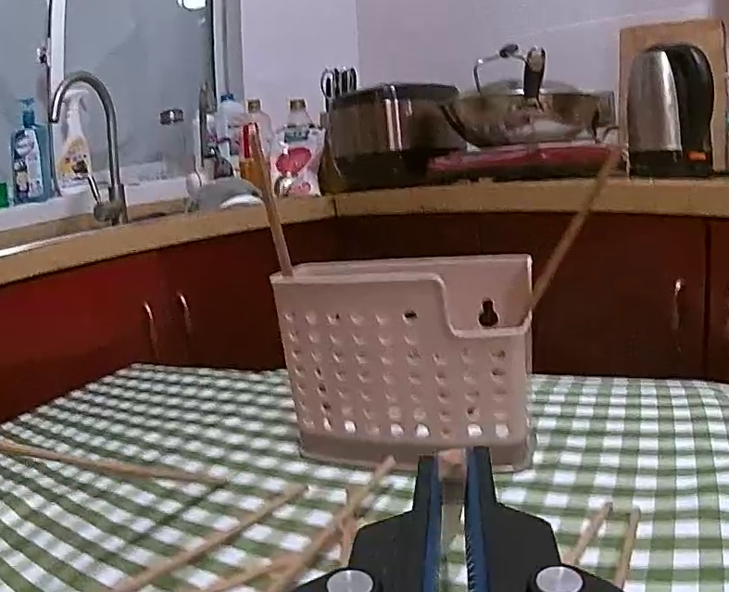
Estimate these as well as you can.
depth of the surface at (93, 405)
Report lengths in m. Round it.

Approx. 0.63 metres.

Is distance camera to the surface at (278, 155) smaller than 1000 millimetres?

No.

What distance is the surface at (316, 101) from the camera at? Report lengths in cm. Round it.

Approx. 149 centimetres.

